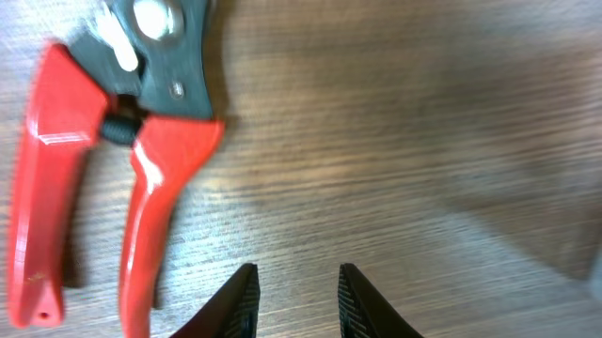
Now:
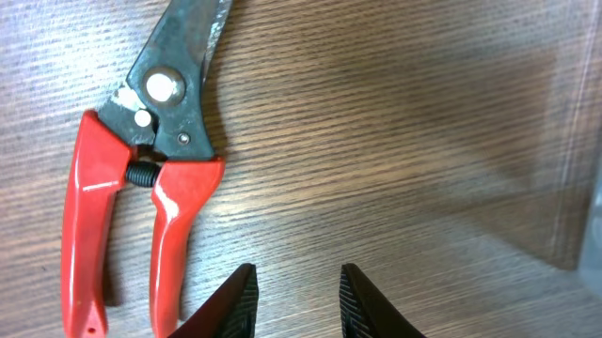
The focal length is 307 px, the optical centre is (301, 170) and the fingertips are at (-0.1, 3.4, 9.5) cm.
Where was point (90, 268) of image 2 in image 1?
[47, 241]
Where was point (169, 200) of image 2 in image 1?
[152, 165]
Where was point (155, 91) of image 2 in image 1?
[145, 21]
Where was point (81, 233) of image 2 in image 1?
[36, 197]
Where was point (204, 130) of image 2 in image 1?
[203, 82]
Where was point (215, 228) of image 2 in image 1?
[204, 205]
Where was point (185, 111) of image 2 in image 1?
[182, 54]
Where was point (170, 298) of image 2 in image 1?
[144, 283]
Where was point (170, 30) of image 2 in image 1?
out of view
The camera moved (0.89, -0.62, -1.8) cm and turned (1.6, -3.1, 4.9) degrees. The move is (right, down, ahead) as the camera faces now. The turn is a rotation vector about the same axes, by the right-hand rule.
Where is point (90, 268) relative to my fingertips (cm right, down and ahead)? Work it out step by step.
Same point in image 1: (47, 241)
Lens distortion: small
Corrected for the turn = (47, 241) rotated by (-1.6, 3.1, -4.9) degrees = (79, 267)
Disparity in x = 79 - 90 = -11 px
Pixels from centre = 79 - 301 = -222 px
Depth = (focal length · move right - pixels from centre · move ahead) / disparity = (307 · 0.89 - (-222) · (-1.8)) / (-11) = (273.23 - 399.6) / (-11) = -126.37 / (-11) = 11.5 cm
Right of the camera = (x - centre x) · depth / focal length = (90 - 301) · 11.5 / 307 = -7.9 cm
Down from the camera = (y - centre y) · depth / focal length = (268 - 170) · 11.5 / 307 = 3.7 cm
Offset = (right, down, depth) - fingertips = (-7.9, 3.7, 11.5) - (-0.1, 3.4, 9.5) = (-7.8, 0.3, 2.0) cm
Between the fingers? no
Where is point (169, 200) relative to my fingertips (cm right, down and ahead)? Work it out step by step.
Same point in image 1: (152, 165)
Lens distortion: small
Corrected for the turn = (152, 165) rotated by (-1.6, 3.1, -4.9) degrees = (172, 185)
Disparity in y = 185 - 200 = -15 px
Pixels from centre = 185 - 170 = 15 px
Depth = (focal length · move down - pixels from centre · move ahead) / disparity = (307 · (-0.62) - 15 · (-1.8)) / (-15) = (-190.34 - (-27)) / (-15) = -163.34 / (-15) = 10.9 cm
Right of the camera = (x - centre x) · depth / focal length = (169 - 301) · 10.9 / 307 = -4.7 cm
Down from the camera = (y - centre y) · depth / focal length = (200 - 170) · 10.9 / 307 = 1.1 cm
Offset = (right, down, depth) - fingertips = (-4.7, 1.1, 10.9) - (-0.1, 3.4, 9.5) = (-4.6, -2.3, 1.4) cm
Between the fingers? no
